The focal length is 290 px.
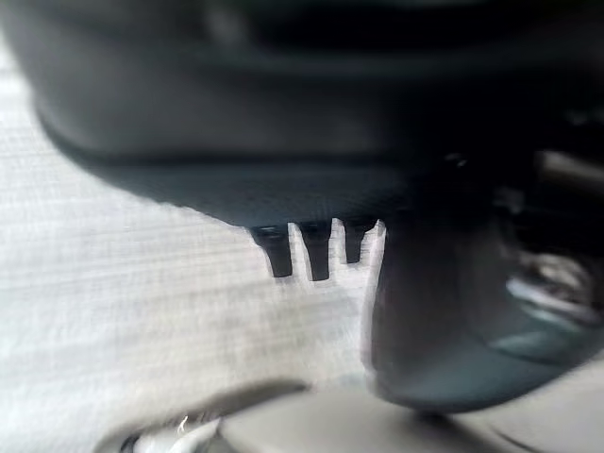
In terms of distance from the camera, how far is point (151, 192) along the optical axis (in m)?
0.066

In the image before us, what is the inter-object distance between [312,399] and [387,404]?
0.150ft

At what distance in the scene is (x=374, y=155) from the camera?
6.0 centimetres

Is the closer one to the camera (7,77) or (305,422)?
(305,422)

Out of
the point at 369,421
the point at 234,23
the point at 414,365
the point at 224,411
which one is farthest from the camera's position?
the point at 224,411

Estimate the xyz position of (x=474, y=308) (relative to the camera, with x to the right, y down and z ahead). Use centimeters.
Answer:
(3.2, 1.4, 5.9)

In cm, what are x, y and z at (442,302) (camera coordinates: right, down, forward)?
(2.8, 1.4, 6.5)

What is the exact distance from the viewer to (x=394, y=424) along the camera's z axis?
140 mm

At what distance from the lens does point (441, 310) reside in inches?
2.58

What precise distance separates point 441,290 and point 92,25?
0.074 meters

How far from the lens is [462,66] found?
5.1cm

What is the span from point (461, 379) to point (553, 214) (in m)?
0.045

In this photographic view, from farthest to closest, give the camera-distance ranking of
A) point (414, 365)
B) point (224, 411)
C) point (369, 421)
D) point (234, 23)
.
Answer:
point (224, 411) → point (369, 421) → point (414, 365) → point (234, 23)

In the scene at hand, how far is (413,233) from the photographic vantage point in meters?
0.067

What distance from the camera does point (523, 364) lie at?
0.203 feet

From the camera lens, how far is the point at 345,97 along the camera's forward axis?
0.052 meters

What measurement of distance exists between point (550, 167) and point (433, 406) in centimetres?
7.1

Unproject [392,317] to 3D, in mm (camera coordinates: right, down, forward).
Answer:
(21, 21, 79)

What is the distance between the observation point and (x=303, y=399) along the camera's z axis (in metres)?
0.174

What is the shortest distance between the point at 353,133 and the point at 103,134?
4.6cm

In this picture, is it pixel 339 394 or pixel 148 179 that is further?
pixel 339 394

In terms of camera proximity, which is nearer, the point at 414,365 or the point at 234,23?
the point at 234,23

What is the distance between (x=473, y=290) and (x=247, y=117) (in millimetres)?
55
